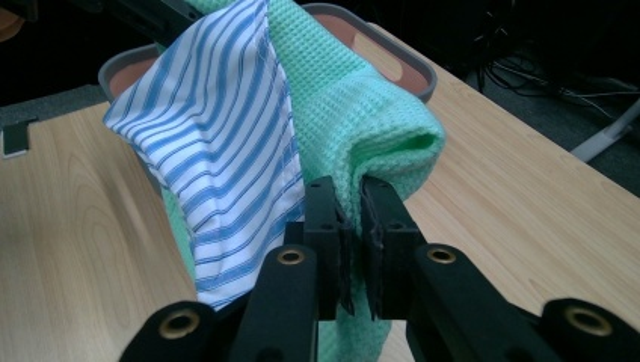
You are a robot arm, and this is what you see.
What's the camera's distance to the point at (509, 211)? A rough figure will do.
13 in
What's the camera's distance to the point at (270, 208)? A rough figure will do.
4 in
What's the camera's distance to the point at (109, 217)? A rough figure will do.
12 in
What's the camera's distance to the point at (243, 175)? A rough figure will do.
4 in
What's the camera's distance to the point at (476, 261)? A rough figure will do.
12 in
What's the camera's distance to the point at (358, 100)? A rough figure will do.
4 in
